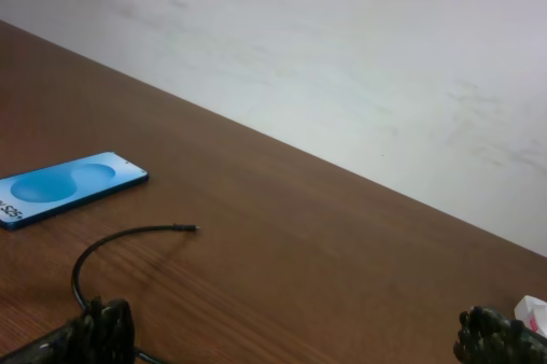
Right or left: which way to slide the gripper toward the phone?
left
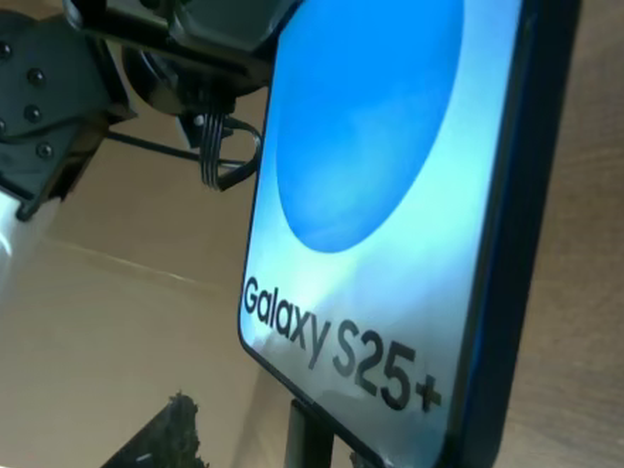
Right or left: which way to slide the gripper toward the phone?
right
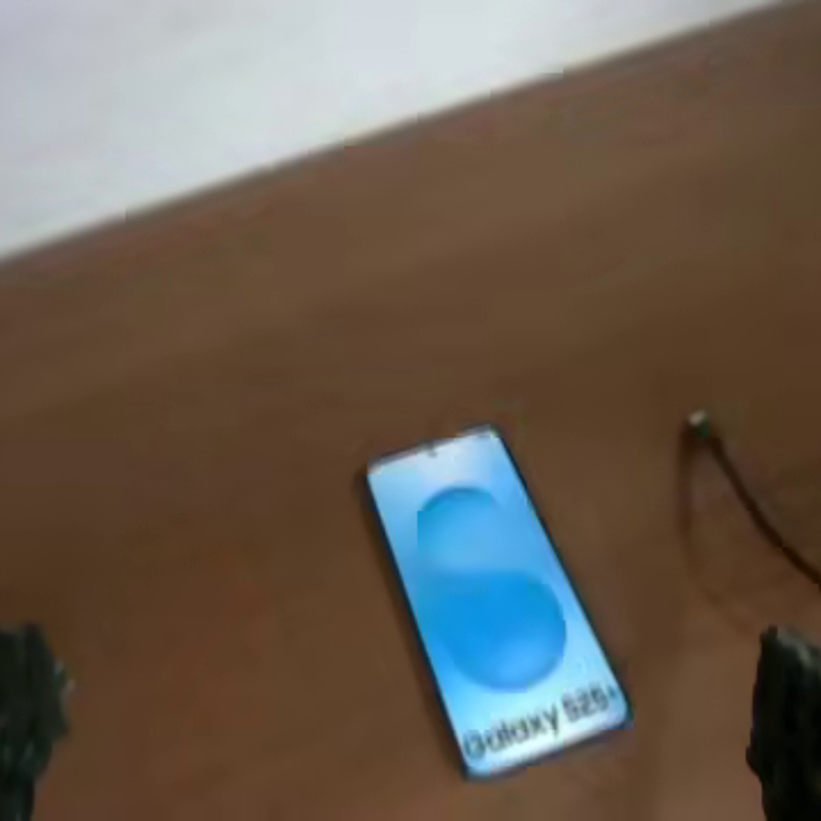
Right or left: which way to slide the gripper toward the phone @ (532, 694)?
right
